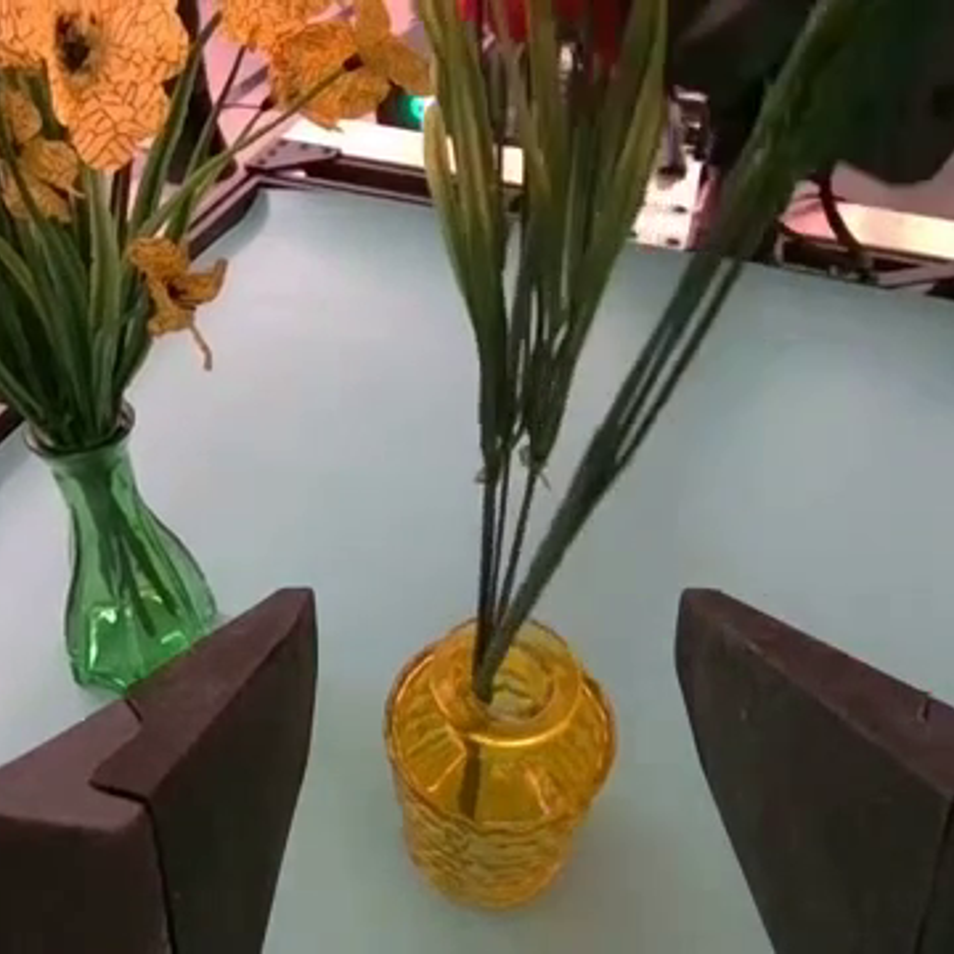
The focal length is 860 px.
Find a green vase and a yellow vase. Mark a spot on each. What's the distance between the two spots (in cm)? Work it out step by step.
Green vase: at (139, 600), depth ≈ 33.7 cm
Yellow vase: at (504, 764), depth ≈ 24.2 cm
Offset across the image ≈ 14.0 cm
Depth offset = 33.7 - 24.2 = 9.5 cm
Distance = √(offset across the image² + depth offset²) = √(14.0² + 9.5²) = 16.9 cm
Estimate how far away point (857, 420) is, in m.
0.496
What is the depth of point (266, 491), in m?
0.445
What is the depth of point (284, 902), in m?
0.300
